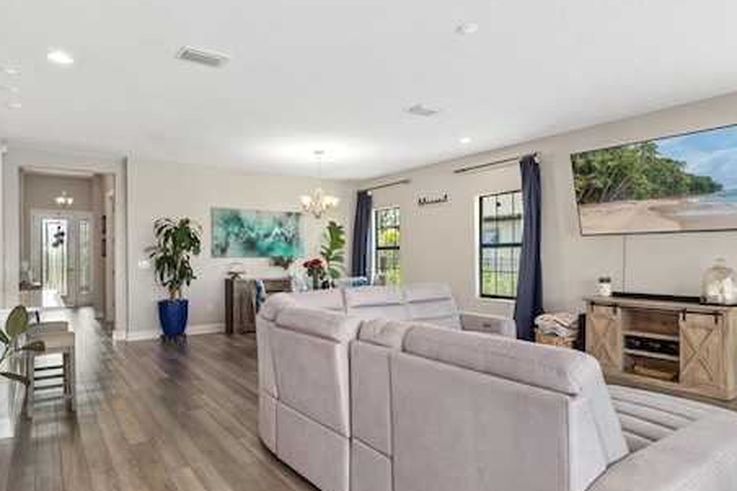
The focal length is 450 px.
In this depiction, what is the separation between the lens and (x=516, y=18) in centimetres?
290

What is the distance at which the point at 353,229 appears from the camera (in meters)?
9.21

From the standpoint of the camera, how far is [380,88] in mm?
4085

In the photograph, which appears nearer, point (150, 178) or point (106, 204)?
point (150, 178)

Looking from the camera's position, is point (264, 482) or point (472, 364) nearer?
point (472, 364)

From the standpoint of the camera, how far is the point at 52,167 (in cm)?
637

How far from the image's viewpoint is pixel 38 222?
9.59m

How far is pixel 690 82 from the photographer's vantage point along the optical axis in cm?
404

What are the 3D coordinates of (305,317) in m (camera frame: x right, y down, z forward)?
(-0.35, 0.40, 2.47)

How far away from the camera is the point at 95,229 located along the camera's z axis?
991cm

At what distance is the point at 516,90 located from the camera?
418 cm

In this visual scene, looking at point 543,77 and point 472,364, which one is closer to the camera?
point 472,364

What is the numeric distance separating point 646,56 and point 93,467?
4.76 metres

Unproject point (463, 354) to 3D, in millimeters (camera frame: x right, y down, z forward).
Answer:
(343, 397, 1617)

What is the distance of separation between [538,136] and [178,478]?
17.7 feet

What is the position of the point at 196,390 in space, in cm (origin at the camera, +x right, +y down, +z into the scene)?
(-163, 138, 418)

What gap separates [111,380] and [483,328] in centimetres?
381

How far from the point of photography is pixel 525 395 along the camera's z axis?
1.37 metres

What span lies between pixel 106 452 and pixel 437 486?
2.39 metres

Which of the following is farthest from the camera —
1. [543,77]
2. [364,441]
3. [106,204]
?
[106,204]

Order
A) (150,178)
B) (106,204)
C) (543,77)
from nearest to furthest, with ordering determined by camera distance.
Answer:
(543,77)
(150,178)
(106,204)

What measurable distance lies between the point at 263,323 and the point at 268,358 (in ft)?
0.75

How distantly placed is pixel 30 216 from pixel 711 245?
11.7 meters
